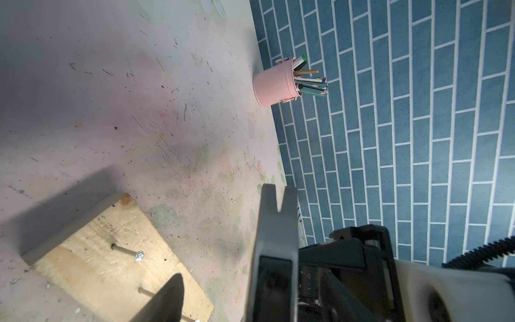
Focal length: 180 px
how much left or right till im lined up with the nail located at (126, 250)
Something like 11.8 cm to the left.

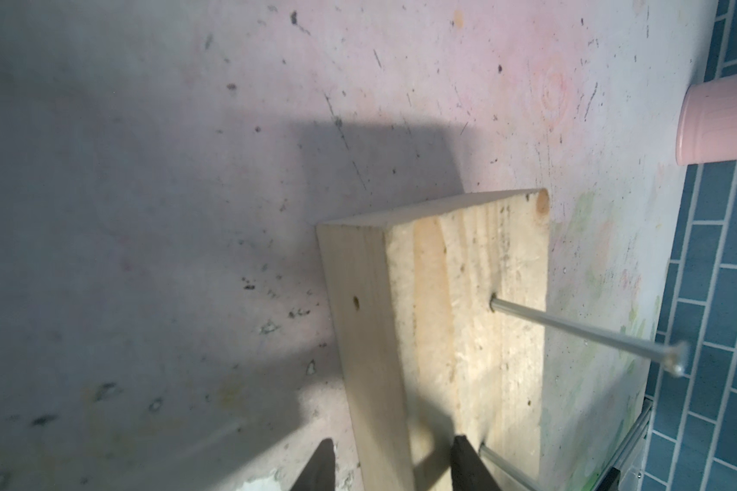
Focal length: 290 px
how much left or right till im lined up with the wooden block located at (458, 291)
Something like 1.9 cm to the right.

